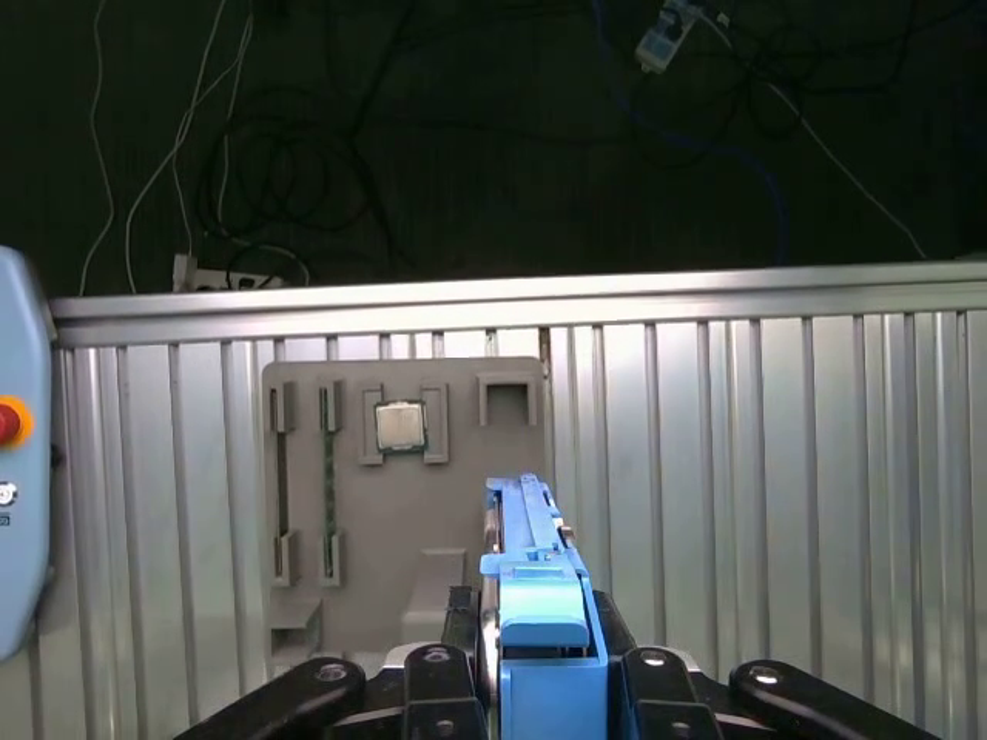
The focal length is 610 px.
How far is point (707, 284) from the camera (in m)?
0.457
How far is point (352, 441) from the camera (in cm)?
44.7
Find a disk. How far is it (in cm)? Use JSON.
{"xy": [528, 532], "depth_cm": 17.8}
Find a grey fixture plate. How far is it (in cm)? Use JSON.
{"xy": [403, 511], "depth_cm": 45.0}
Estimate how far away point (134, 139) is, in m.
1.290
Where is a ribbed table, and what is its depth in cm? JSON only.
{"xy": [771, 511], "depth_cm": 46.3}
